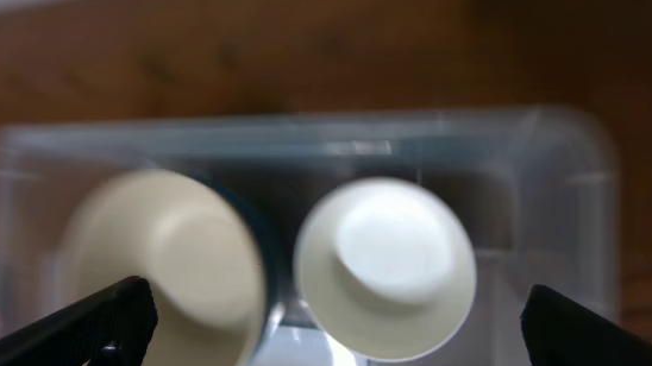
Is the surface at (192, 4) or the surface at (563, 360) the nearer one?
the surface at (563, 360)

Which one is closer up, the surface at (280, 276) or the surface at (139, 35)?
the surface at (280, 276)

I want to know how far the surface at (280, 276) is from the surface at (139, 35). [cm]
29.6 centimetres

What's the camera's distance to the surface at (520, 46), in cm?
29.4 centimetres

What distance separates the surface at (350, 279) from the camera, in cm?
30.4 centimetres

In the actual world, the surface at (350, 279) is how far from the surface at (192, 4), in cm?
31.2 centimetres

How far is the surface at (386, 161) from me, looking through this camera, in cm?
32.5 centimetres

How far is the surface at (563, 360) to the surface at (520, 46), in cm?
27.7 centimetres

